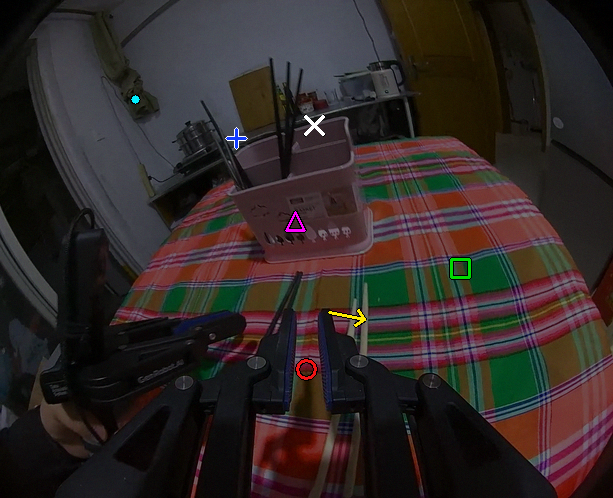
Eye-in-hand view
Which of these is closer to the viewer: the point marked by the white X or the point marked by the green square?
The point marked by the green square

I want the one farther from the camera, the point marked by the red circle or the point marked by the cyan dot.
The point marked by the cyan dot

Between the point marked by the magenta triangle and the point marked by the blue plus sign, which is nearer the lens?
The point marked by the magenta triangle

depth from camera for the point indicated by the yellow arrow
201 millimeters

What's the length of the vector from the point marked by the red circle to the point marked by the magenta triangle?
157 millimeters

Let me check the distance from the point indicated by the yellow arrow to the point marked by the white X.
234 millimeters

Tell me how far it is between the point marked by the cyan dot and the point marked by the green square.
2043 millimeters

